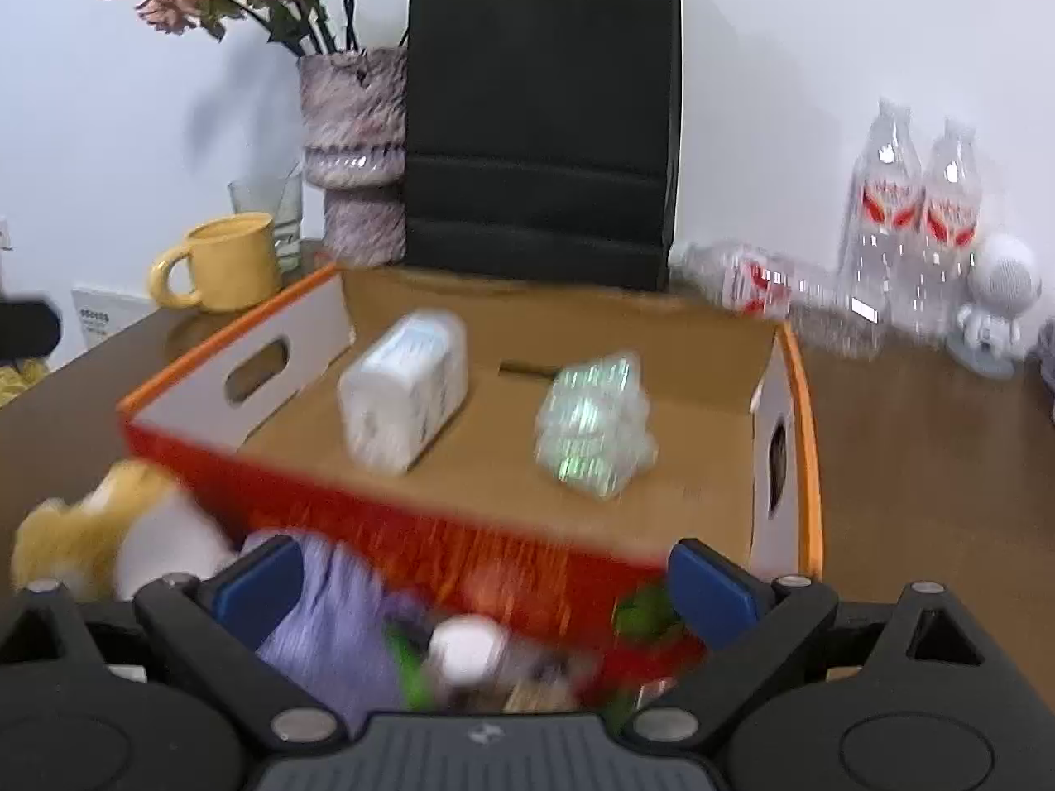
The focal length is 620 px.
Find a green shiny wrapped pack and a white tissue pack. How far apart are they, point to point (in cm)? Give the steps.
Green shiny wrapped pack: at (591, 424), depth ≈ 30.8 cm
White tissue pack: at (405, 399), depth ≈ 32.4 cm
Gap across the image ≈ 9.7 cm
Depth gap = 32.4 − 30.8 = 1.6 cm
Straight-line distance = √(gap across the image² + depth gap²) = √(9.7² + 1.6²) = 9.8 cm
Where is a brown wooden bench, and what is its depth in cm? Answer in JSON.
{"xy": [942, 506], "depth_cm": 30.6}
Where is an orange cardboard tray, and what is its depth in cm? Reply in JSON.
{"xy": [806, 432], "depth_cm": 25.5}
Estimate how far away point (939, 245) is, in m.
0.442
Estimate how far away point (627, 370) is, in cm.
32.1
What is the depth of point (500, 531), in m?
0.215
